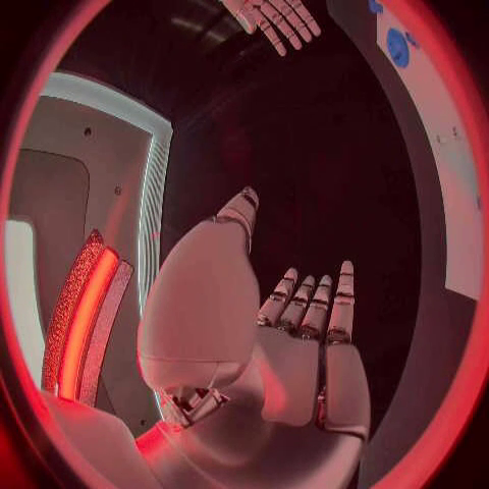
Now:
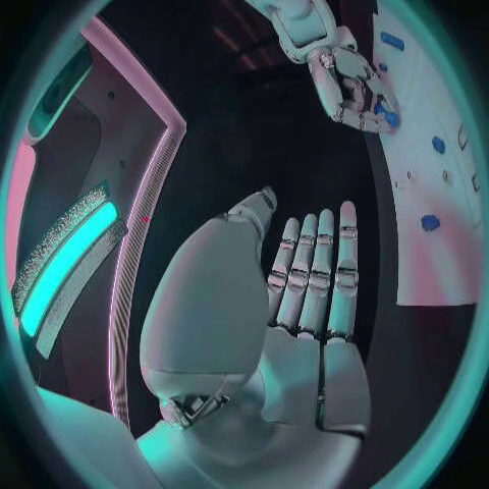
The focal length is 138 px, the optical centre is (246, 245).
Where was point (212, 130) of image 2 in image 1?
[198, 120]
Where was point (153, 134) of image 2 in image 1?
[139, 149]
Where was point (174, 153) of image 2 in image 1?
[166, 158]
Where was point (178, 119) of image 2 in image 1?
[161, 122]
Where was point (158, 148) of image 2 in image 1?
[148, 160]
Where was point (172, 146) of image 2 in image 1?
[162, 153]
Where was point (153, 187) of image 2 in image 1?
[153, 201]
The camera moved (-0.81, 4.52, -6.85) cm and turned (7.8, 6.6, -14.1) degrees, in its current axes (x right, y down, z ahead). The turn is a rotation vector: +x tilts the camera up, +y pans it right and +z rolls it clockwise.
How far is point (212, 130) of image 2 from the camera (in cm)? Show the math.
Same point in image 1: (198, 120)
Lens distortion: too large to triangulate
Depth by eye ≈ 119.0 cm
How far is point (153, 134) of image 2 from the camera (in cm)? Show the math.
Same point in image 1: (139, 149)
Lens distortion: too large to triangulate
Depth by eye ≈ 123.4 cm
